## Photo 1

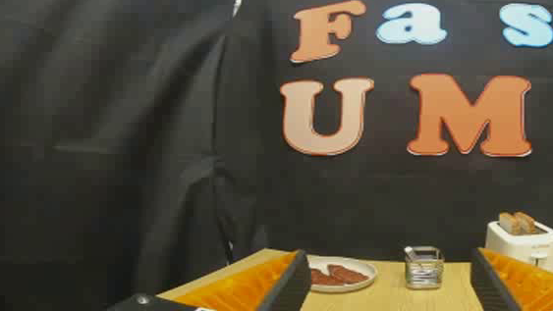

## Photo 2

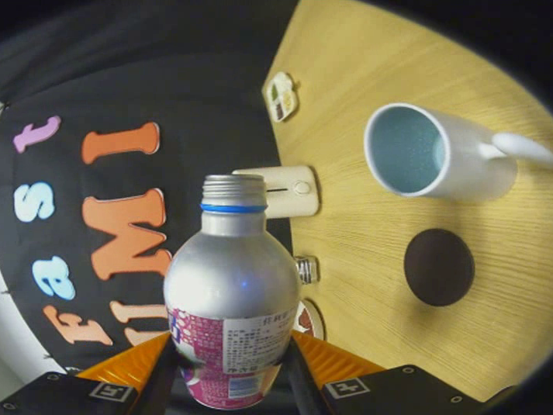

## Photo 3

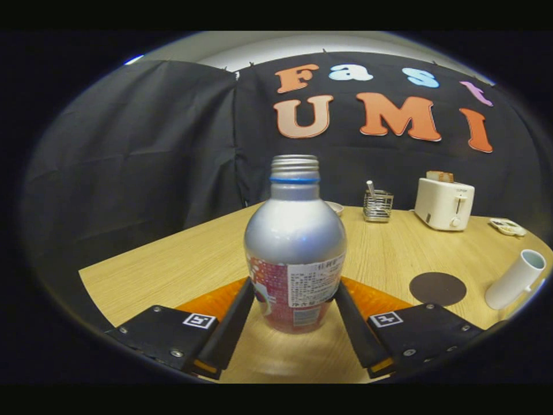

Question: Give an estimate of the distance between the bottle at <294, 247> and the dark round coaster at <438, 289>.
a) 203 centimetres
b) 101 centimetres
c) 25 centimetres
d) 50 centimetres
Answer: c

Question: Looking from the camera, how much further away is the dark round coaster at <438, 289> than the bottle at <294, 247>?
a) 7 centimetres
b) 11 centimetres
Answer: a

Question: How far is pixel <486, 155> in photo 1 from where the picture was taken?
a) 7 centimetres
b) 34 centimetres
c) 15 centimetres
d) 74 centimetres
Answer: d

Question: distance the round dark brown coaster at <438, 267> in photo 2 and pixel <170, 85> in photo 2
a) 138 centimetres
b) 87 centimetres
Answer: b

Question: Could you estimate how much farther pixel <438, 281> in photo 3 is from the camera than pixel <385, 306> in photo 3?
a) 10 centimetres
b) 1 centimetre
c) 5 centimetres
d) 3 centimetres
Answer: a

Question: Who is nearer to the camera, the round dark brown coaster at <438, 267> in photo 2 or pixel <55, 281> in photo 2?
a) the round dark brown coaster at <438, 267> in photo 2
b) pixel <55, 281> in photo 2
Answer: a

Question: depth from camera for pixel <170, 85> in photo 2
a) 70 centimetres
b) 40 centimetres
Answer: a

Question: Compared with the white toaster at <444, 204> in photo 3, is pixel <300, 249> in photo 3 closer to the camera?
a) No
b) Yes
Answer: b

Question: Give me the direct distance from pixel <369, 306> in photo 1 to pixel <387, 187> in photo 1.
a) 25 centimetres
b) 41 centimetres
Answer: b

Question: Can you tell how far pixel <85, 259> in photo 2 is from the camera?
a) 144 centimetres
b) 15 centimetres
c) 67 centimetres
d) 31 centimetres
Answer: c

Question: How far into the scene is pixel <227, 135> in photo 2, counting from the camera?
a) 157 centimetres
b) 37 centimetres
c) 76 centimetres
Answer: c

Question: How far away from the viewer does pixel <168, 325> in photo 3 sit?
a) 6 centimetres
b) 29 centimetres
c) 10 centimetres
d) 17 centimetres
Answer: a

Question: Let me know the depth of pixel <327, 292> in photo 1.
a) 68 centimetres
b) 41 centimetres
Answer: a

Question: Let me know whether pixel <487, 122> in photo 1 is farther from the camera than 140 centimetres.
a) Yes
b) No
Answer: b

